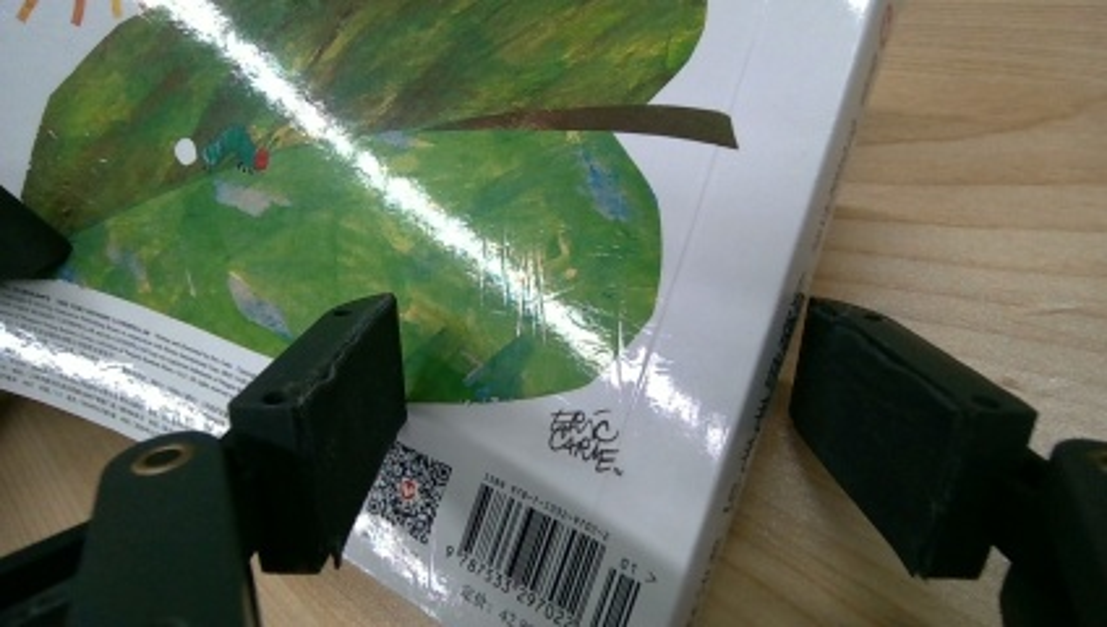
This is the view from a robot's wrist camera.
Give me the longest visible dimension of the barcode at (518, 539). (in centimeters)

I make the barcode at (518, 539) about 2.0 centimeters.

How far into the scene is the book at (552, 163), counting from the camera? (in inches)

It's about 3.6 inches away.

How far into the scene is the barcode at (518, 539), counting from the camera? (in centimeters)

Somewhere near 8.2 centimeters.

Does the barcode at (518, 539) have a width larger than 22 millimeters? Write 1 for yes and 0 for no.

0

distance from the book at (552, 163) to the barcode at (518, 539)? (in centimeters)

I'd say 5.8 centimeters.

